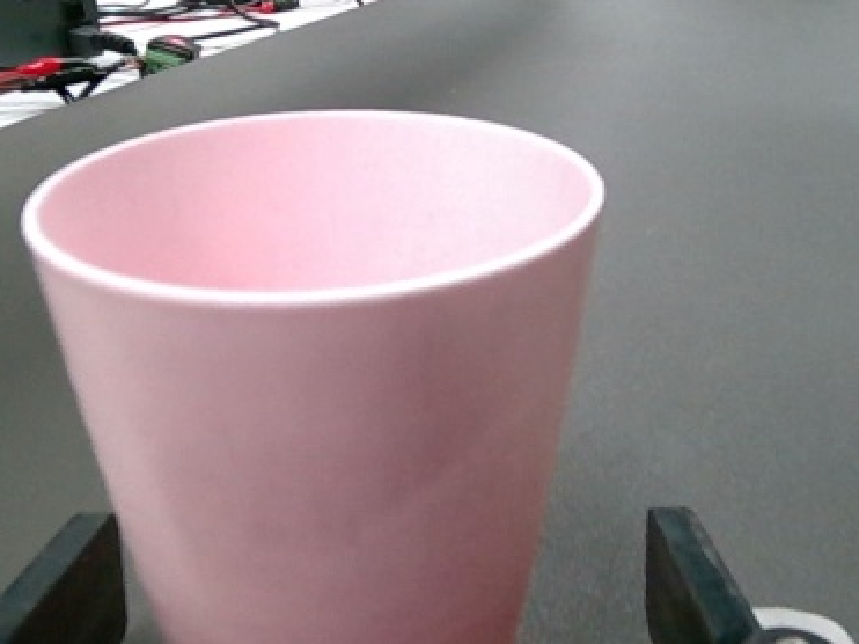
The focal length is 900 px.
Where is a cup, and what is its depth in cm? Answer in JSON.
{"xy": [318, 309], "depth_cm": 8.8}
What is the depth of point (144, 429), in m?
0.100
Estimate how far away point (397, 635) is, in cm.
11.5
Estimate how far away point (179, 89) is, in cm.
56.3
